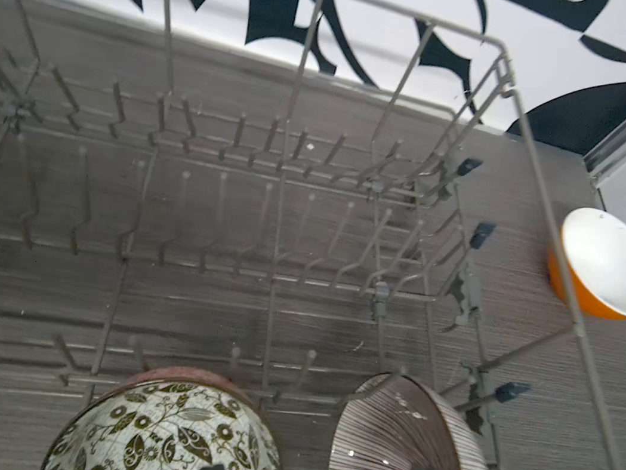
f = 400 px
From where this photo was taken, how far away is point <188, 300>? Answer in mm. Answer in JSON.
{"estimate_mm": 324}

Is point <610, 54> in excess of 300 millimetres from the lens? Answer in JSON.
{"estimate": true}

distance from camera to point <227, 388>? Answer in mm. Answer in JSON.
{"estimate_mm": 212}

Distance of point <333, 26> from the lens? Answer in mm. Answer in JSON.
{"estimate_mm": 486}

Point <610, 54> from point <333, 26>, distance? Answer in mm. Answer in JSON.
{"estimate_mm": 338}

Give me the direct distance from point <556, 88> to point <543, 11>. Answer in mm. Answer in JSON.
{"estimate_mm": 104}

